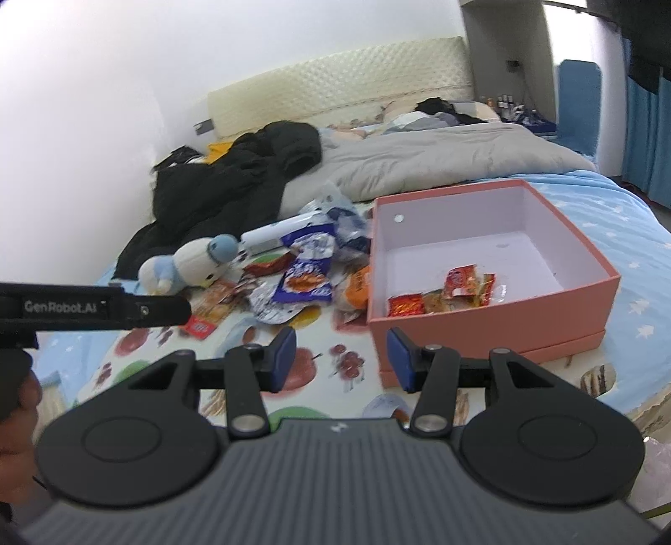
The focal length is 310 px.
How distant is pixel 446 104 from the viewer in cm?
150.5

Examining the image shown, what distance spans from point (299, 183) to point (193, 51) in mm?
1841

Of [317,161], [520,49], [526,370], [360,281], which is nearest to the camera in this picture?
[526,370]

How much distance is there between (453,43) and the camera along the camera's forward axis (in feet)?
5.230

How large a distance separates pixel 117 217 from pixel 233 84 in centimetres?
117.2

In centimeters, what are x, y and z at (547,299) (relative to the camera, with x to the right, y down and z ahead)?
(21.3, 4.1, 26.7)

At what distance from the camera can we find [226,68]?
1.825m

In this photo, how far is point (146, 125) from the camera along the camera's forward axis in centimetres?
179.1

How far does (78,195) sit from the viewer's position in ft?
3.884

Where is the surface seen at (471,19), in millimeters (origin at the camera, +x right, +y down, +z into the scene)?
(873, -1598, 1472)

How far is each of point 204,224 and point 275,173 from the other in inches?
10.69

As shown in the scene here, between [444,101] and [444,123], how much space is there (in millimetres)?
438

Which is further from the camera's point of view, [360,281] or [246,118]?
[246,118]

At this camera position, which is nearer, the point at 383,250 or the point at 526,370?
the point at 526,370

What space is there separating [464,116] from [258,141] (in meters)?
1.025

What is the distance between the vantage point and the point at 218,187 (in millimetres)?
840

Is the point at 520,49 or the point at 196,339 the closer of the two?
the point at 196,339

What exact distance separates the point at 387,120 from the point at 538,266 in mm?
1472

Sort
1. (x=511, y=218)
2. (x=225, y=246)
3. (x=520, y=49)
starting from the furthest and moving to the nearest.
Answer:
(x=520, y=49), (x=225, y=246), (x=511, y=218)

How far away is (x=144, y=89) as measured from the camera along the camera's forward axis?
1734mm

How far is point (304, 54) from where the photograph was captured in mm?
1782

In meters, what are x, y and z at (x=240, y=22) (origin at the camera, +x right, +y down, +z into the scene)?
(-0.702, -1.678, 1.642)

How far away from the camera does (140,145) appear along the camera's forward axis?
5.678 ft
